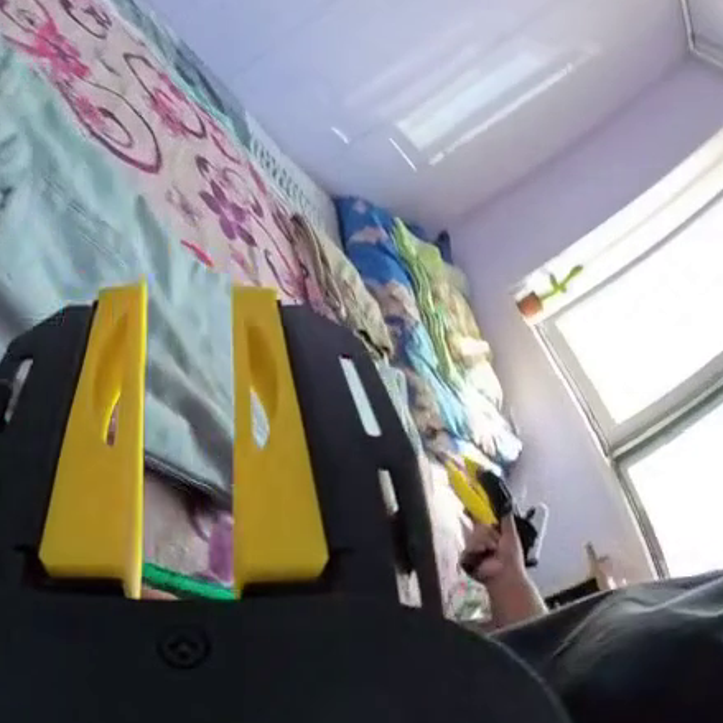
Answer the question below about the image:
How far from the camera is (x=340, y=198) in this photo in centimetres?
233.9

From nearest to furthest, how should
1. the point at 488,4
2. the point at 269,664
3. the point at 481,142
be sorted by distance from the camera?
the point at 269,664 < the point at 488,4 < the point at 481,142

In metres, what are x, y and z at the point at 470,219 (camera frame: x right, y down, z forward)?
(0.684, -0.812, 2.748)

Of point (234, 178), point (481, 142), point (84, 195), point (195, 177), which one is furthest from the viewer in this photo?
point (481, 142)

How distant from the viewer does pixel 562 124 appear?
2.46m

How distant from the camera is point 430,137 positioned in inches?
89.76

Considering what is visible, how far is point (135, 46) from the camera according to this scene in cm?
92.9

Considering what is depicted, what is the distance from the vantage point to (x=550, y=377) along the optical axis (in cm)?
217.3

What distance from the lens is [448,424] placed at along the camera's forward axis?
1.54 m

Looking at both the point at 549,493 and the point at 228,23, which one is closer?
the point at 228,23

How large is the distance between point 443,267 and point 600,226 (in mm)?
902

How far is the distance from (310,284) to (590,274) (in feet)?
5.88

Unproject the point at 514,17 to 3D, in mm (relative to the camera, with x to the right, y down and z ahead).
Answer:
(895, -1588, 1897)

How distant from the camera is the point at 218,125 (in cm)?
122.4

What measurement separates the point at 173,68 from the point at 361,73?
103.0 cm

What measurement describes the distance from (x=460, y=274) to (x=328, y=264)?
4.641 feet

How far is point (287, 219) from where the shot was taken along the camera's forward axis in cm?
140.4

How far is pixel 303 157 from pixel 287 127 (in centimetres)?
18.5

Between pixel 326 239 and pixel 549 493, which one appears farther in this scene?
pixel 549 493

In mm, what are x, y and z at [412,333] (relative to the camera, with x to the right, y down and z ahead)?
(184, -96, 1690)

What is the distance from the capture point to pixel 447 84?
208.0 cm

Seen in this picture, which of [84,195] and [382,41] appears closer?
[84,195]

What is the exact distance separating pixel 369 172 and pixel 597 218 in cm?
127.0
